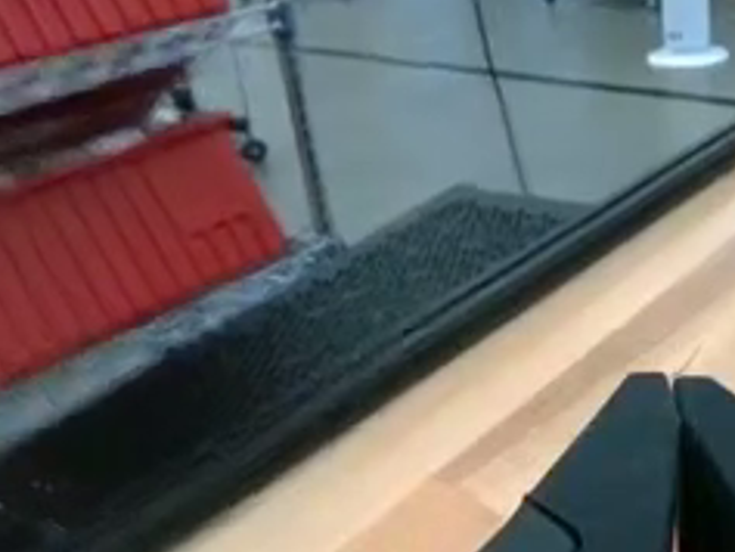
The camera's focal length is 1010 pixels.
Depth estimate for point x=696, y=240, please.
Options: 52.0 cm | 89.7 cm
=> 52.0 cm
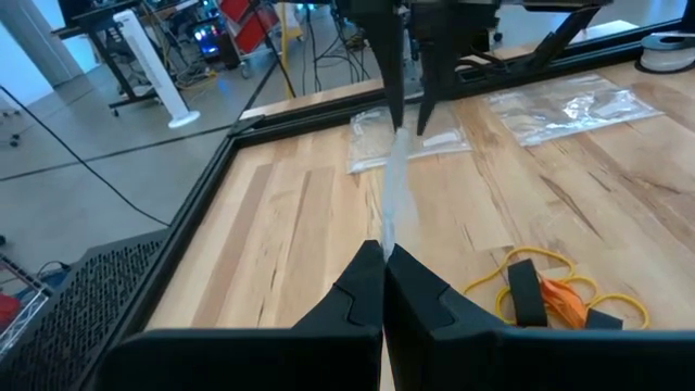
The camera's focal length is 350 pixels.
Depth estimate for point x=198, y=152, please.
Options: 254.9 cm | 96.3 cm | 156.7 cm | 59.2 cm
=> 254.9 cm
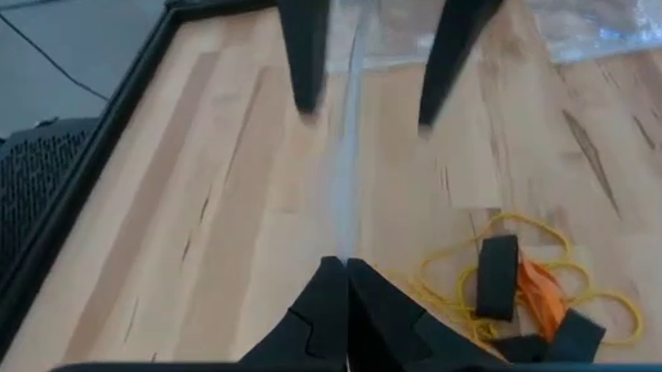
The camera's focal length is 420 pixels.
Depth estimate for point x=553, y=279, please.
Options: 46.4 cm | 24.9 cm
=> 24.9 cm
